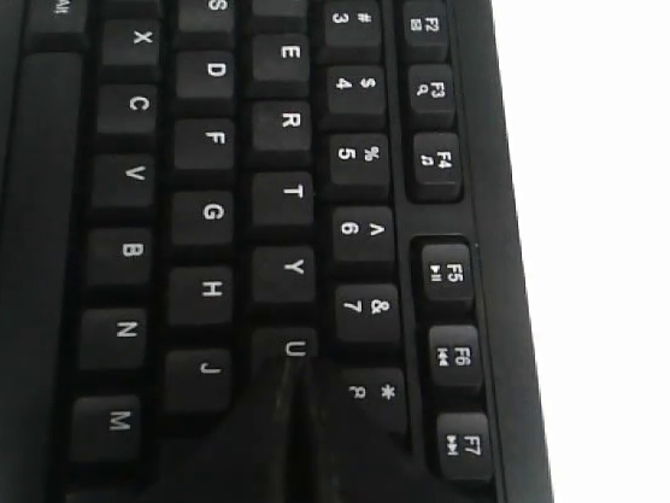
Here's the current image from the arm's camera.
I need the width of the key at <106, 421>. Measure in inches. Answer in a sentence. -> It's about 0.6 inches across.
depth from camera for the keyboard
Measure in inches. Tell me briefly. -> Close to 5.6 inches.
